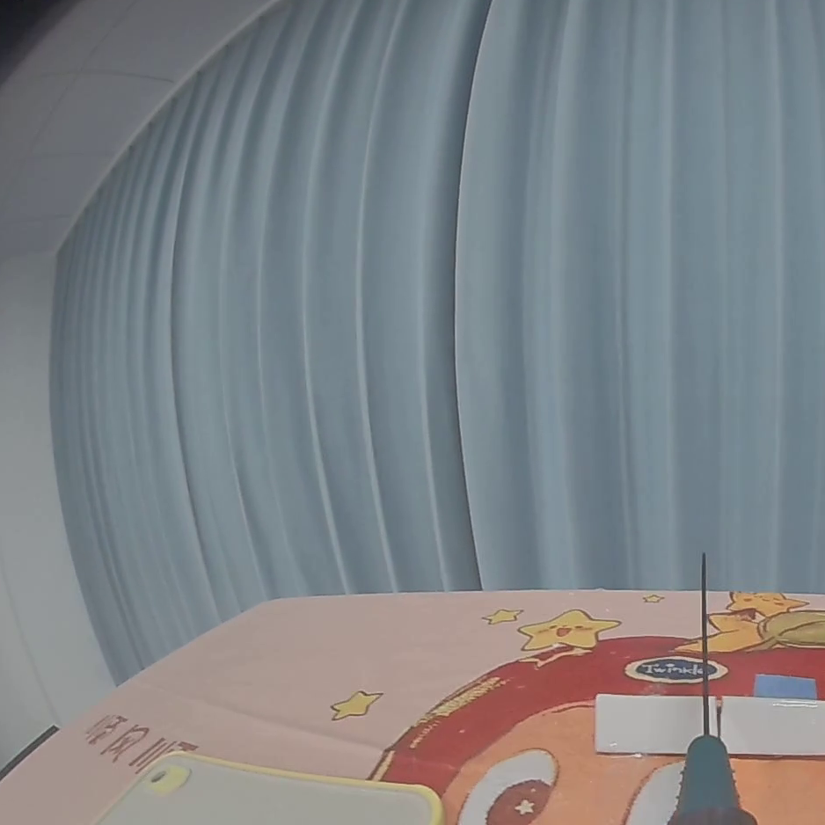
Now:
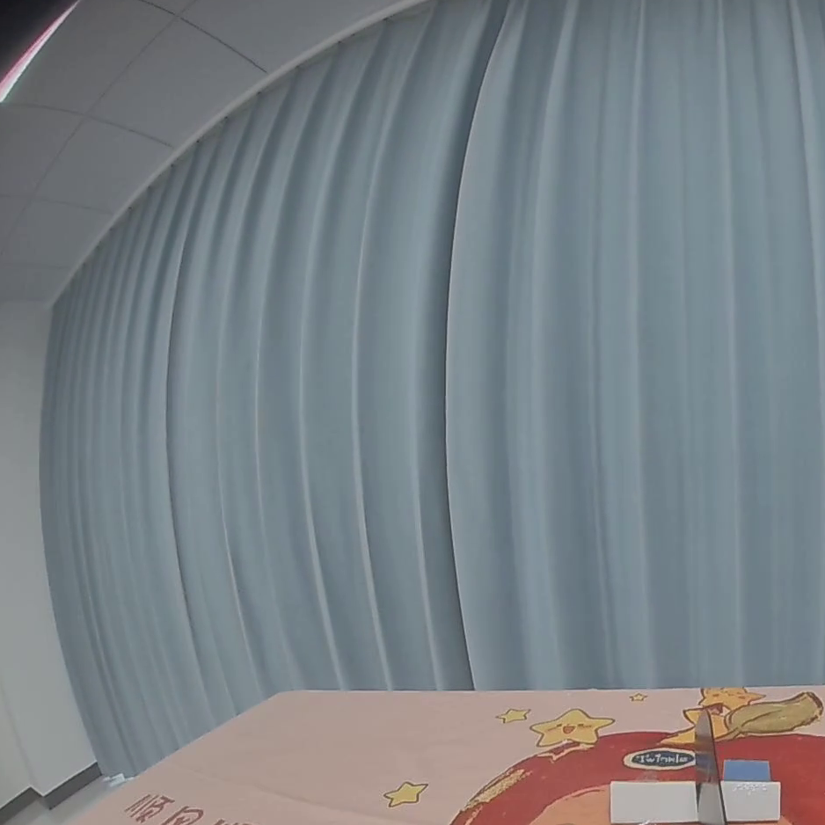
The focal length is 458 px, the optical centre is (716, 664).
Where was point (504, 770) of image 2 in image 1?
[475, 677]
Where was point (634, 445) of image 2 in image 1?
[663, 329]
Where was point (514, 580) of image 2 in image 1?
[527, 481]
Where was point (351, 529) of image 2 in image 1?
[356, 433]
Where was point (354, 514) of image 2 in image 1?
[358, 417]
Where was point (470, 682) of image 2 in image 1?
[476, 586]
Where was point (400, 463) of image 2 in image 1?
[406, 358]
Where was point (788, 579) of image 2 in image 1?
out of view
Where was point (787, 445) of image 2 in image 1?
out of view
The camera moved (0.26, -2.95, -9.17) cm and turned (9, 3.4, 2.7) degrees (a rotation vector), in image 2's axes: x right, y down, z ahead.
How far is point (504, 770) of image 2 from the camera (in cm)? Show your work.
In image 1: (475, 677)
Lens distortion: too large to triangulate
Depth ≈ 36.4 cm
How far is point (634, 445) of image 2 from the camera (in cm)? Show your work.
In image 1: (663, 329)
Lens distortion: too large to triangulate
Depth ≈ 87.3 cm
